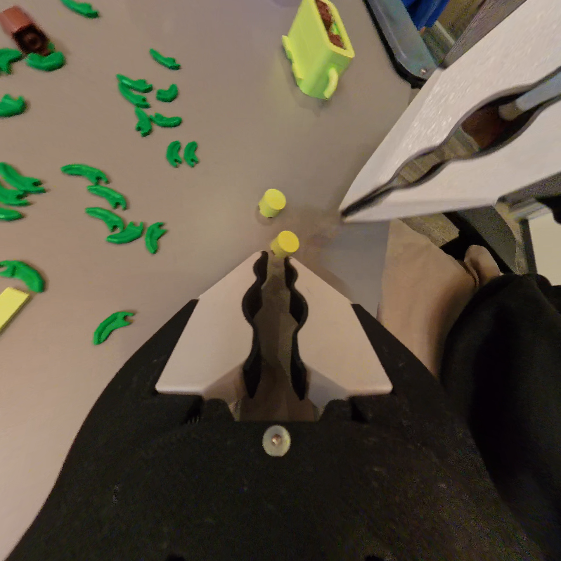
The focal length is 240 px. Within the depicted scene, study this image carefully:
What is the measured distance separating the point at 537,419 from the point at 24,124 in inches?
13.77

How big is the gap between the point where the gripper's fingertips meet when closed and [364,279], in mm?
86

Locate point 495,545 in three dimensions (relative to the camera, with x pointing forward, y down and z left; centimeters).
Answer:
(3.8, 4.3, -3.5)

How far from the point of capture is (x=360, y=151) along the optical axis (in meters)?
0.247

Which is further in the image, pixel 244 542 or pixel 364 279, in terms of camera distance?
pixel 364 279

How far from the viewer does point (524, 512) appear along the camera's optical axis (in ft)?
0.478

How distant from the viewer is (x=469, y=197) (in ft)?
0.333

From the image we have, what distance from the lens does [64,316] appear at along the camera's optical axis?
0.350ft

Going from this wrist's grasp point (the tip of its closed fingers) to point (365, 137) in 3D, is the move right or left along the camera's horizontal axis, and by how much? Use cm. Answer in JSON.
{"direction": "right", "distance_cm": 9.3}

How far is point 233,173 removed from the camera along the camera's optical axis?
0.168 m

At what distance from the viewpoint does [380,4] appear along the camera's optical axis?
0.344 m

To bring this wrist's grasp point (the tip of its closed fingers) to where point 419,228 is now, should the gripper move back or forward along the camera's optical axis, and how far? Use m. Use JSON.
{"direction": "forward", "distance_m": 0.191}

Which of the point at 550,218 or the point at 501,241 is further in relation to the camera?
the point at 550,218

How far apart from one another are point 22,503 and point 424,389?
5.78 inches

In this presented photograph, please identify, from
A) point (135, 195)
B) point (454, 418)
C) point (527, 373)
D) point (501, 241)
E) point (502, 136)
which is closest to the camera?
point (454, 418)

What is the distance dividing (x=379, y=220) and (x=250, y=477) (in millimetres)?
233

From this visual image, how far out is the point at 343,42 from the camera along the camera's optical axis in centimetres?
21.2

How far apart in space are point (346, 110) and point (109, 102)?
22.2cm

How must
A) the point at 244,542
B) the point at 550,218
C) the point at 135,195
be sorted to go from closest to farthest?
the point at 244,542 → the point at 135,195 → the point at 550,218

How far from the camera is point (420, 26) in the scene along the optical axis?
144.2 centimetres

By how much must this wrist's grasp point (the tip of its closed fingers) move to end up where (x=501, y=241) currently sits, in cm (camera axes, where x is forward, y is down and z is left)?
(25.4, -5.3, -38.1)

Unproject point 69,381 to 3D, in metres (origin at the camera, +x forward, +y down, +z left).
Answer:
(0.102, 0.044, 0.091)

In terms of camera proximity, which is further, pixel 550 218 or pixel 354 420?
pixel 550 218

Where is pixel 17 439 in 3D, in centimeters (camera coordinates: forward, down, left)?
(9.1, 6.1, 10.2)

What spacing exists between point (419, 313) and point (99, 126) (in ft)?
1.101

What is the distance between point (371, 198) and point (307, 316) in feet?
0.228

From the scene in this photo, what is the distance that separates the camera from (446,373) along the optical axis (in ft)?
0.751
